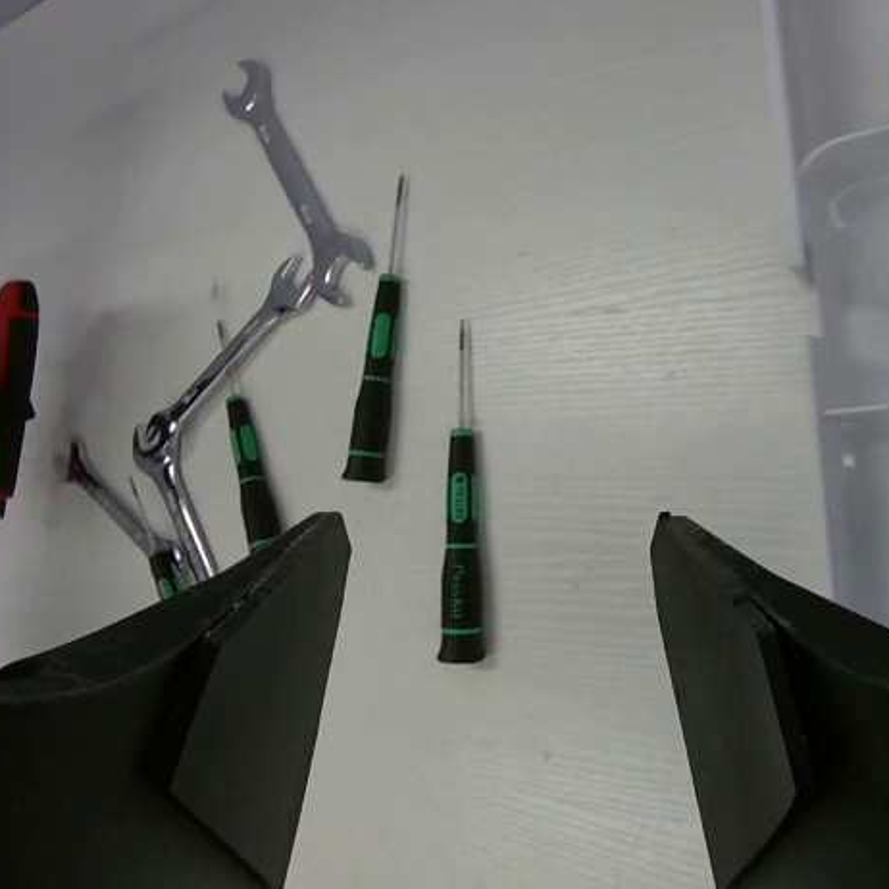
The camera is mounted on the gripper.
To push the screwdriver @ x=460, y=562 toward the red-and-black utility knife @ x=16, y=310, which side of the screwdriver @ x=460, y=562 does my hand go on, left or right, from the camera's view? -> Right.
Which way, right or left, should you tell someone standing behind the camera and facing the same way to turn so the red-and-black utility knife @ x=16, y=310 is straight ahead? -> Left.
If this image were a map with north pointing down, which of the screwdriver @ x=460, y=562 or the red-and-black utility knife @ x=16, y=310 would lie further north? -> The screwdriver.
